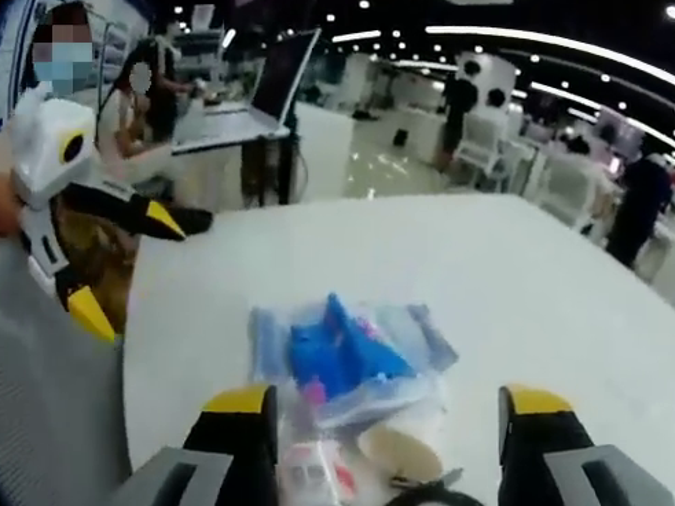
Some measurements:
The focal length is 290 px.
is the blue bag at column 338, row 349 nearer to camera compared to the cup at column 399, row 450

No

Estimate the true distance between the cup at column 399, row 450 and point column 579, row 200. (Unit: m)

2.36

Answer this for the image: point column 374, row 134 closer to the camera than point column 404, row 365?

No

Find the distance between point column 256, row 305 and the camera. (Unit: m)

0.36

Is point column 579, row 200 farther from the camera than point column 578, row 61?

No

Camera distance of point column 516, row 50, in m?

3.75

